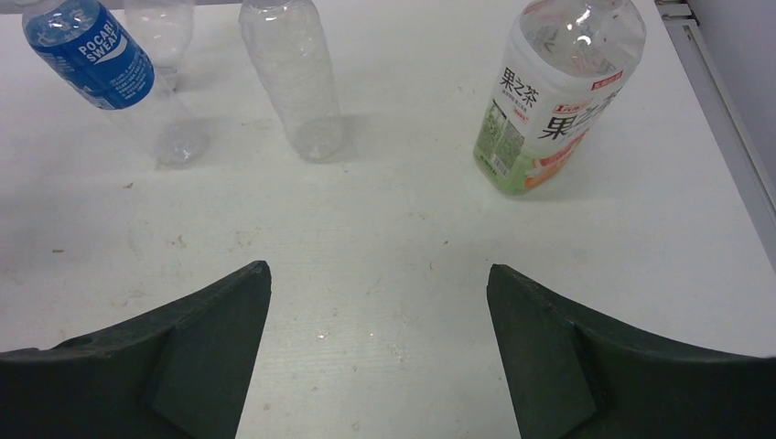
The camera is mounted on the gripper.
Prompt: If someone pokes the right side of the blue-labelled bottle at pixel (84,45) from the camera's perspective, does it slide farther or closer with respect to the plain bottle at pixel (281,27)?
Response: Farther

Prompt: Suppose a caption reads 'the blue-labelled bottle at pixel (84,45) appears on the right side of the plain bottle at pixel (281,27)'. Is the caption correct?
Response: No

